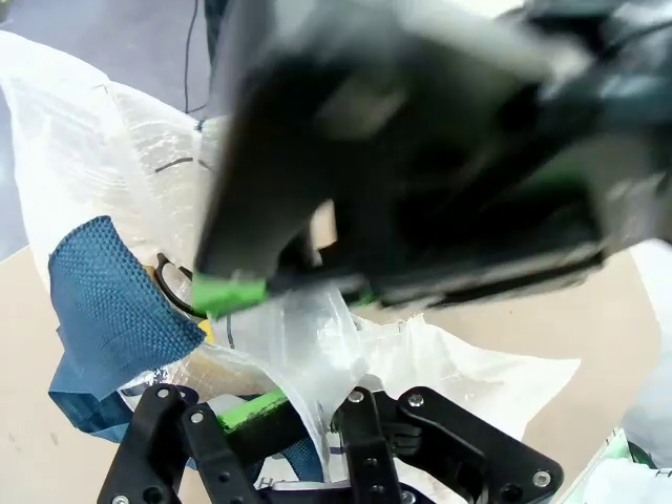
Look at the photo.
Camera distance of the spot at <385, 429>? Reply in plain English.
The camera is separated from the spot at <385, 429> by 10.2 centimeters.
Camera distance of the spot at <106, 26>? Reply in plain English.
The camera is separated from the spot at <106, 26> by 138.8 centimeters.
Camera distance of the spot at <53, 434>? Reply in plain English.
The camera is separated from the spot at <53, 434> by 26.7 centimeters.
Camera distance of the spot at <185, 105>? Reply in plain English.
The camera is separated from the spot at <185, 105> by 139.3 centimeters.
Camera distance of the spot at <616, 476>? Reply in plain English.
The camera is separated from the spot at <616, 476> by 48.4 centimeters.
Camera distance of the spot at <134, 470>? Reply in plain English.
The camera is separated from the spot at <134, 470> by 7.5 centimeters.
